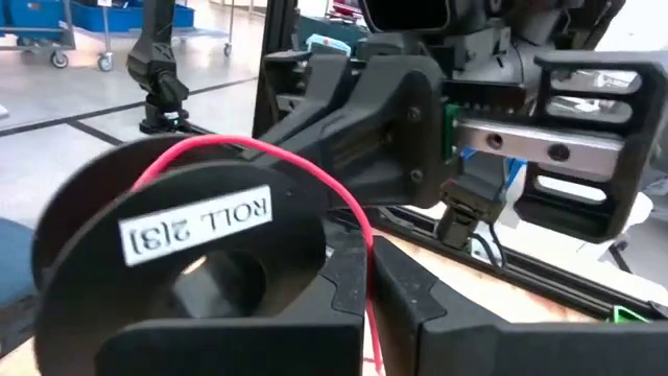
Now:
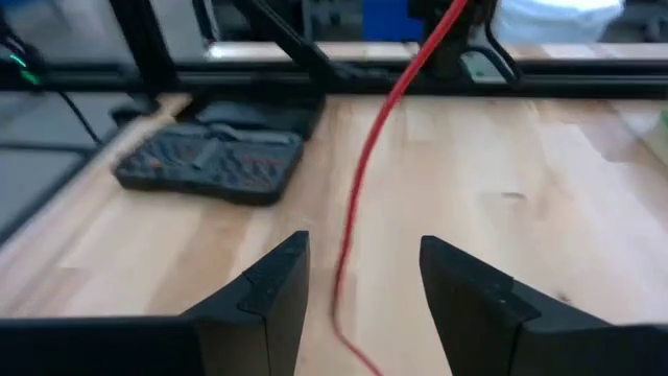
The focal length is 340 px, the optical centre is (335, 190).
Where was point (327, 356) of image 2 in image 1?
out of view
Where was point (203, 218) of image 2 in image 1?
hidden
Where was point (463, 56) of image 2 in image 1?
[468, 238]
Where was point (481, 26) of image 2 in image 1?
[487, 225]
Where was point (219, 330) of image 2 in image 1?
on the gripper
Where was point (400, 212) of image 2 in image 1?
hidden
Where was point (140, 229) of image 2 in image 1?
hidden
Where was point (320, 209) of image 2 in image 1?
hidden
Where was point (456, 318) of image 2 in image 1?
on the gripper
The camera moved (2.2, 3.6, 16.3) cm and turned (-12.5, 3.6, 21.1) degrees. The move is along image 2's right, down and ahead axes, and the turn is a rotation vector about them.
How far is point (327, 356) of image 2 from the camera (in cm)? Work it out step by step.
Same point in image 1: out of view, so can't triangulate
Depth ≈ 18.9 cm
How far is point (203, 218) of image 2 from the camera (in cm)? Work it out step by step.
Same point in image 1: hidden, so can't triangulate
Depth ≈ 27.3 cm
